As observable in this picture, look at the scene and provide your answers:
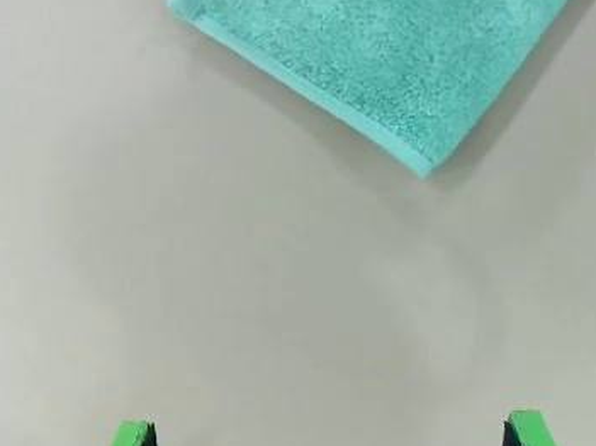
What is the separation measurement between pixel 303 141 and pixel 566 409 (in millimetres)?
189

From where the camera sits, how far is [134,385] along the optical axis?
321 mm

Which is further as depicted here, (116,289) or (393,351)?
(116,289)

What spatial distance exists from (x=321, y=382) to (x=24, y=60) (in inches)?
9.75

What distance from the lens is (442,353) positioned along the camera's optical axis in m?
0.291

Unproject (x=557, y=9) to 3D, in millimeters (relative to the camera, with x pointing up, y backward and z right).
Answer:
(108, -275, 127)

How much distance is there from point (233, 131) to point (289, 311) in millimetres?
94

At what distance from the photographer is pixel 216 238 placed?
0.310 metres

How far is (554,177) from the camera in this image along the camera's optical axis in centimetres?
27.9

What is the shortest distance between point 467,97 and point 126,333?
0.214 m

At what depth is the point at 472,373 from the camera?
0.288m

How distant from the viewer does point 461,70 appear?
0.285m

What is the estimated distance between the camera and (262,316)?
307mm

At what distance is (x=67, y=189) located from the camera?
12.79 inches

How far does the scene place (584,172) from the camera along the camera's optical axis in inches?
10.89

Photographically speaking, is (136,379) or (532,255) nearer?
(532,255)

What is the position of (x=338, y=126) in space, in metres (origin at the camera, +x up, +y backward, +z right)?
(0.047, -0.298, 0.020)

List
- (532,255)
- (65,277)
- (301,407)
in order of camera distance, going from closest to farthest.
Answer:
(532,255)
(301,407)
(65,277)

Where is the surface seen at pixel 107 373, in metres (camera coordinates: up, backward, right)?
(-0.082, -0.323, -0.106)

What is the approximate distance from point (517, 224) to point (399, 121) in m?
0.075

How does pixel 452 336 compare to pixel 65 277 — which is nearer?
pixel 452 336

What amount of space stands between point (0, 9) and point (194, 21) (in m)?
0.132

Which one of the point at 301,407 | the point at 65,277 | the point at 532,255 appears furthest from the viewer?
the point at 65,277
